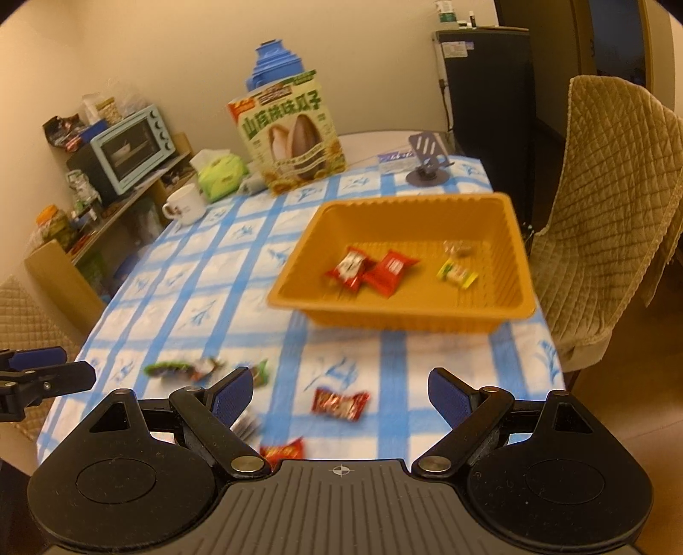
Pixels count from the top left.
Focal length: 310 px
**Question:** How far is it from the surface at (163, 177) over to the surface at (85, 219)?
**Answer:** 454 mm

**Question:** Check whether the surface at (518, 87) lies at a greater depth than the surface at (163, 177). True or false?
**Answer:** False

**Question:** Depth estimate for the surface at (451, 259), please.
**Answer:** 412 mm

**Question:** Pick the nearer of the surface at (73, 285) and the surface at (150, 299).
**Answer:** The surface at (150, 299)

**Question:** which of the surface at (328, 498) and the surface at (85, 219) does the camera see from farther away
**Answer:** The surface at (85, 219)

